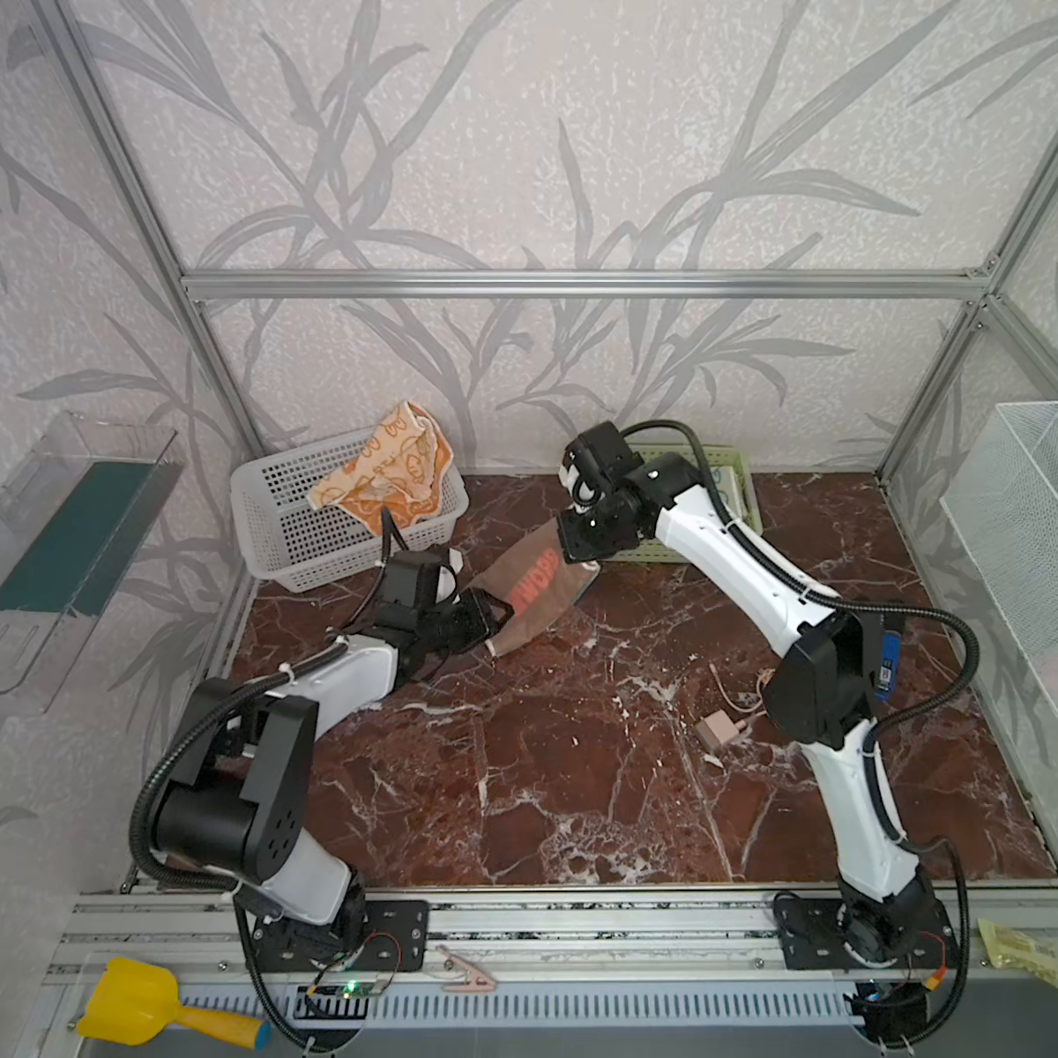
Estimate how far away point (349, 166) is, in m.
0.865
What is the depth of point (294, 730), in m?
0.471
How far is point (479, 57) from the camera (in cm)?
77.3
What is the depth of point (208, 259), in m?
0.957
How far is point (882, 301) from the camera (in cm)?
102.3
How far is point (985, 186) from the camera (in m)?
0.887
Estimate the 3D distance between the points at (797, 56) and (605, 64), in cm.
22.8
